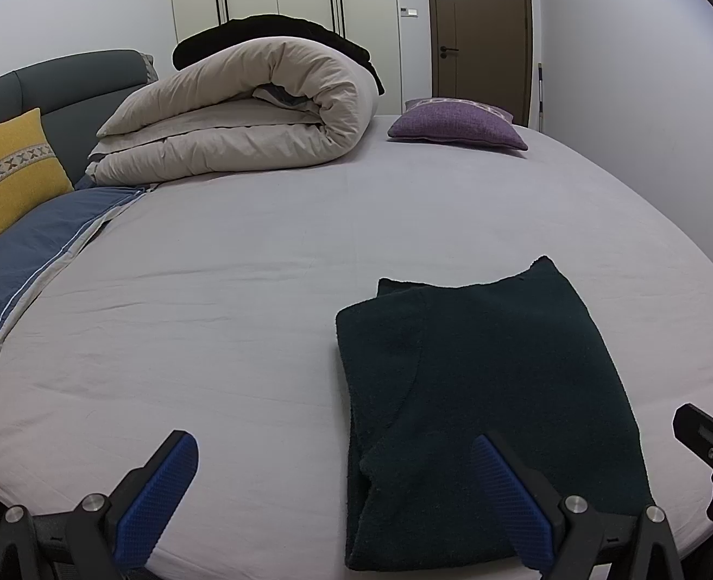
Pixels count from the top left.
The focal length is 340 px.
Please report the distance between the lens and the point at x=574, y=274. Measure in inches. 15.6 in
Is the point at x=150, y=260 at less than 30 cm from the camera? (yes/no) no
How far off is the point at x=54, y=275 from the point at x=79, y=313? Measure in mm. 256 mm
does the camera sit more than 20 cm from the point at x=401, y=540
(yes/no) no
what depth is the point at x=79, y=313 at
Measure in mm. 372 mm
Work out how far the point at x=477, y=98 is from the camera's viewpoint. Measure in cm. 228.2 cm
